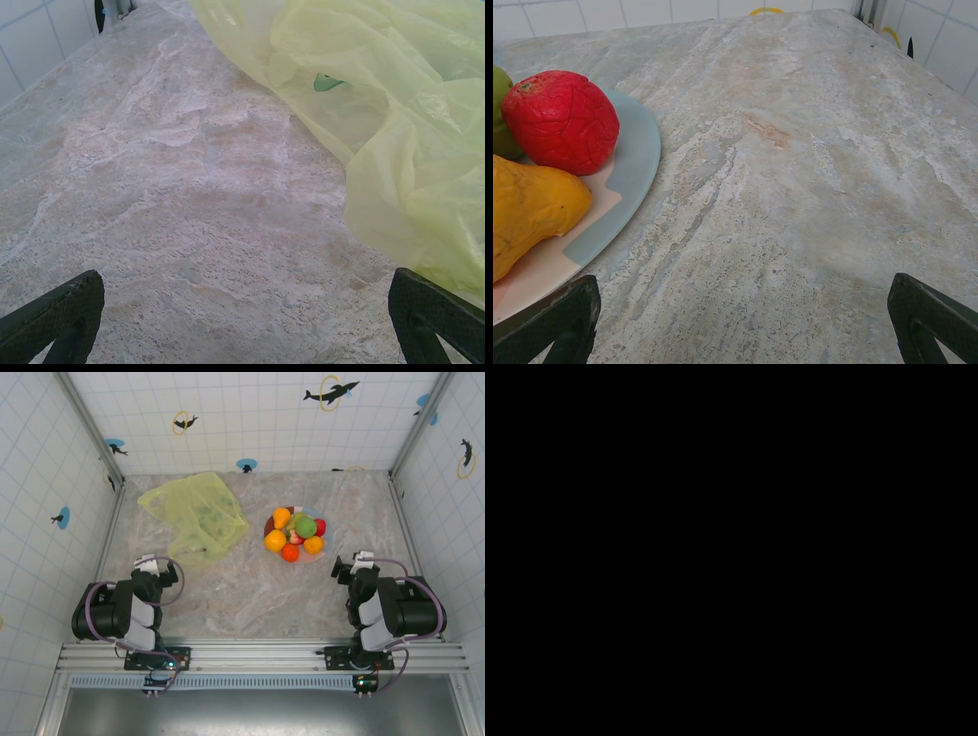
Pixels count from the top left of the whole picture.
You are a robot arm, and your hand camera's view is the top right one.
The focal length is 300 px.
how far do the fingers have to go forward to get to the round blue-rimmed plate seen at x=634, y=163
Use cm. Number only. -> 12.0
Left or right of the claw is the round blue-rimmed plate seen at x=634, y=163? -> left
